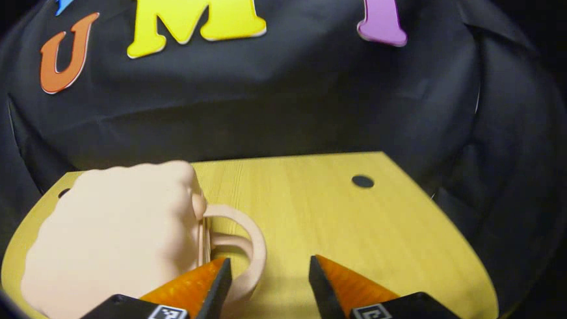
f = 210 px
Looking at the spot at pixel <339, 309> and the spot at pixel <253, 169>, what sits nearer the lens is the spot at pixel <339, 309>.
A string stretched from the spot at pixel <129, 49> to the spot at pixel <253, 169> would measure nineteen inches.
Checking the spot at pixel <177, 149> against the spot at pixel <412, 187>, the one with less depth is the spot at pixel <412, 187>.
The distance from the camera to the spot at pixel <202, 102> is seventeen inches.
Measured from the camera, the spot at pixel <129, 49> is thirteen inches away.
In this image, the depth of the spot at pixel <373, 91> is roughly eighteen inches.
